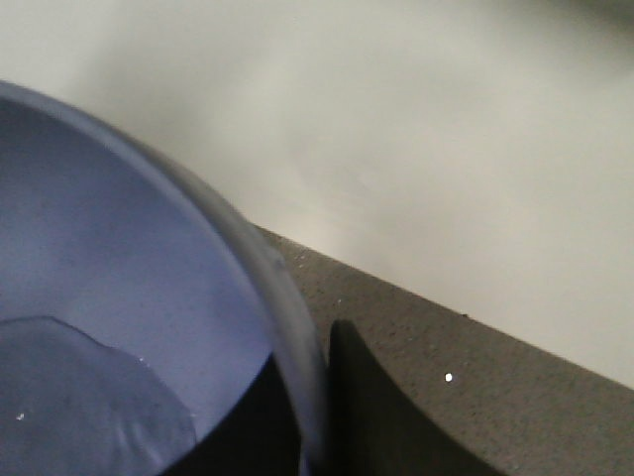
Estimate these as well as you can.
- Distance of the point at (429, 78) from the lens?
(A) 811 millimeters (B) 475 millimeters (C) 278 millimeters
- (C) 278 millimeters
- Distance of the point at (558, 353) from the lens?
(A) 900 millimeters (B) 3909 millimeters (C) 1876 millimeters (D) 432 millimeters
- (D) 432 millimeters
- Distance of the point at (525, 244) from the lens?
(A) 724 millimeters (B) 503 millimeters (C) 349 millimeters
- (C) 349 millimeters
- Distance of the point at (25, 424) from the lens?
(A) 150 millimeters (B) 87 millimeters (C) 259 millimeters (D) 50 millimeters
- (A) 150 millimeters
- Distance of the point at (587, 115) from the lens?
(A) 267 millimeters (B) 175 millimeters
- (A) 267 millimeters
